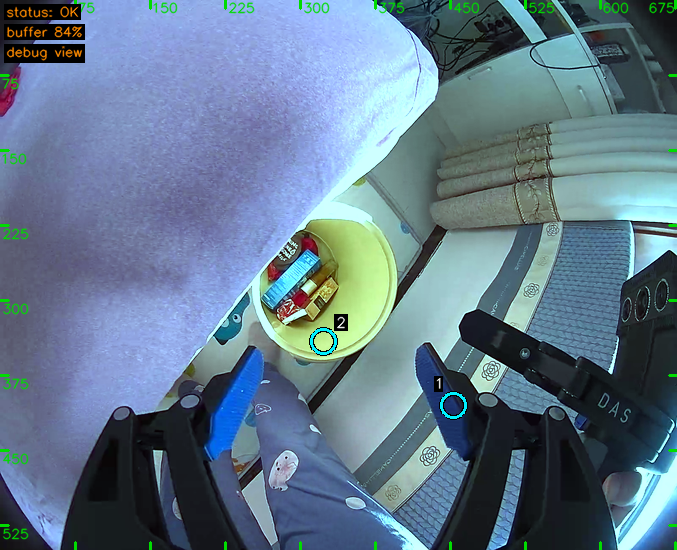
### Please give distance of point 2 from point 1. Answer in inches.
~19.2 in

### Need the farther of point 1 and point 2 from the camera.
Point 2

